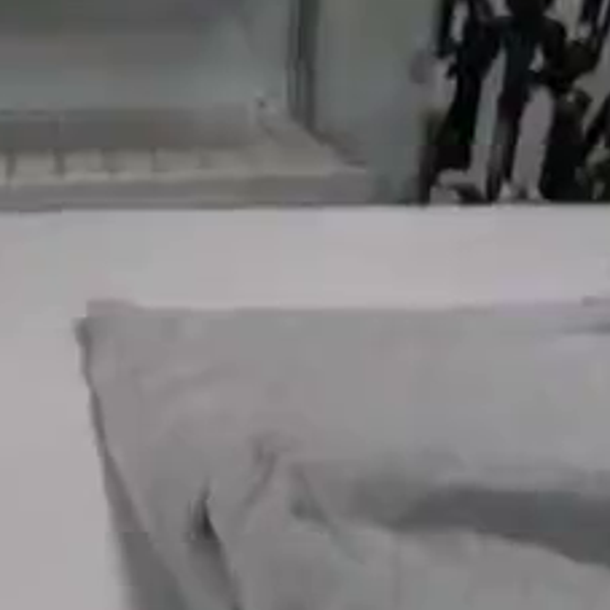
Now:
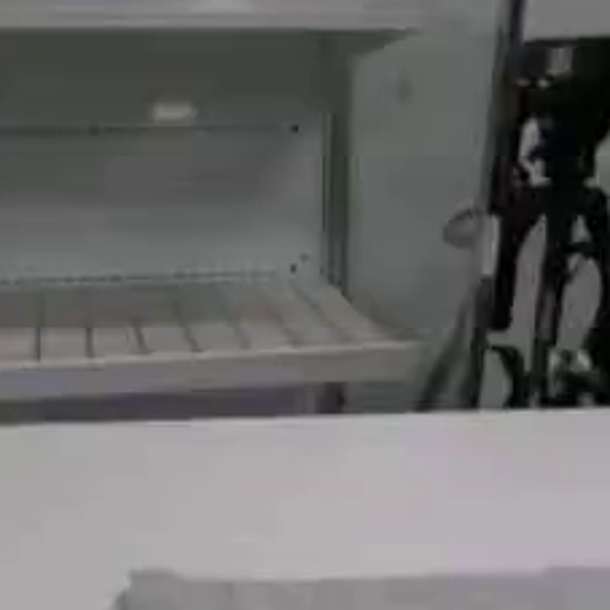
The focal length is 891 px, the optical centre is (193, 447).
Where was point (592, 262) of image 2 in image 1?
[545, 90]
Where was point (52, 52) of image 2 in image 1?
out of view
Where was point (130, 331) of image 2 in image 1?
[96, 156]
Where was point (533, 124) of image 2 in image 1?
out of view
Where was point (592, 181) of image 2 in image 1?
[551, 12]
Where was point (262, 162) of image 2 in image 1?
out of view
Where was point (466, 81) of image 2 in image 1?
out of view
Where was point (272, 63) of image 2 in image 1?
out of view
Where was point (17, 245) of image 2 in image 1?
out of view
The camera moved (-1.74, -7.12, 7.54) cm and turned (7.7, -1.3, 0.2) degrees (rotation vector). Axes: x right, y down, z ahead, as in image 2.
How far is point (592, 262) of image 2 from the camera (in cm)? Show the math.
In image 1: (545, 90)
Lens distortion: small
Corrected for the turn = (545, 90) rotated by (-7.7, 1.3, -0.2) degrees = (552, 219)
Shift in y = 219 − 262 = -43 px
Pixels from centre = 219 − 447 = -228 px
Depth = (focal length × move down − pixels from centre × move ahead) / shift = (891 × (-7.12) − (-228) × 7.54) / (-43) = (-6343.92 − (-1719.12)) / (-43) = -4624.8 / (-43) = 107.6 cm
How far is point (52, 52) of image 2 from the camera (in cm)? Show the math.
In image 1: out of view, so can't triangulate
Depth ≈ 117.8 cm
